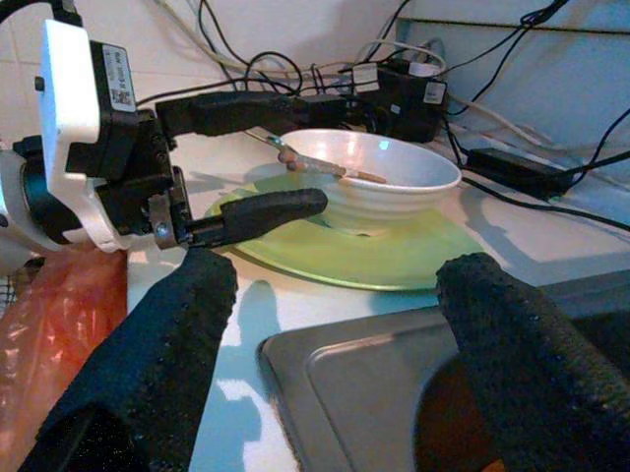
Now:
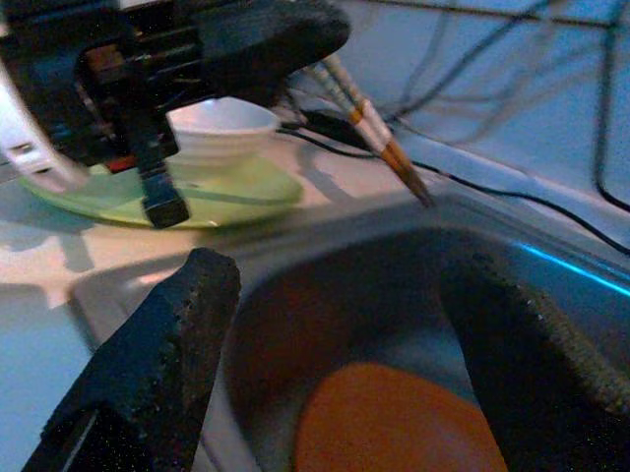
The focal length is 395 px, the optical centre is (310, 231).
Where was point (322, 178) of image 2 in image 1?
[495, 234]
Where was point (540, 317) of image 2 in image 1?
on the gripper
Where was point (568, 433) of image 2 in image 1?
on the gripper
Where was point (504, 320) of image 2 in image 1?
on the gripper
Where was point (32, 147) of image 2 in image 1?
moved
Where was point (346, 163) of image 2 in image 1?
[520, 216]
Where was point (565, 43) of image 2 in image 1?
out of view
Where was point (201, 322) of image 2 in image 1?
on the gripper
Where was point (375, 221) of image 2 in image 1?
[569, 298]
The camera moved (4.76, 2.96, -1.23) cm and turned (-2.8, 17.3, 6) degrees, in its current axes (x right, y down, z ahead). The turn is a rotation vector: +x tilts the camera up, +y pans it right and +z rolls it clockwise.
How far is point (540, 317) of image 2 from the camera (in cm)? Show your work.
Match in image 1: it moves with the camera, so can't triangulate
Depth ≈ 7.0 cm
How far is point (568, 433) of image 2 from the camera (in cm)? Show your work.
Match in image 1: it moves with the camera, so can't triangulate
Depth ≈ 6.1 cm
